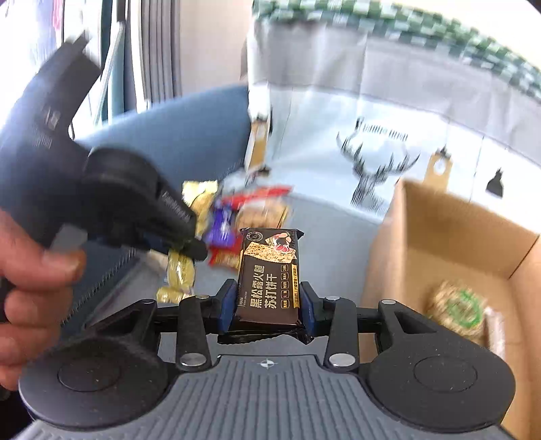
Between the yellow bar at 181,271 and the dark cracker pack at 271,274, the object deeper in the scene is the yellow bar.
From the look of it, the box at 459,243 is 29.8 centimeters from the camera.
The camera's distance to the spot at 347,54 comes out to 45.5 centimeters.
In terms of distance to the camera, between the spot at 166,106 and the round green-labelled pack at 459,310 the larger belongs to the spot at 166,106.
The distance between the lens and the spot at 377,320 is 8.3 centimeters.
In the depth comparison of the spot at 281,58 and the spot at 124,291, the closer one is the spot at 124,291.
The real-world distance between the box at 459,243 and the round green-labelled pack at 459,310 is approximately 12.6 centimeters.
